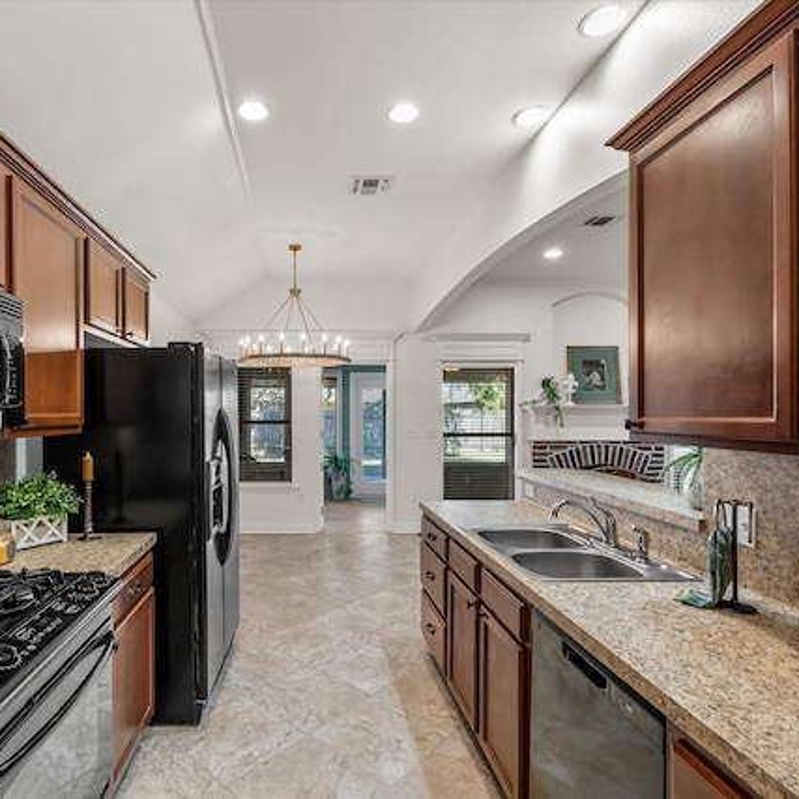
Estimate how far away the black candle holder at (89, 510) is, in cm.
255.6
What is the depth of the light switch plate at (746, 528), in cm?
178.1
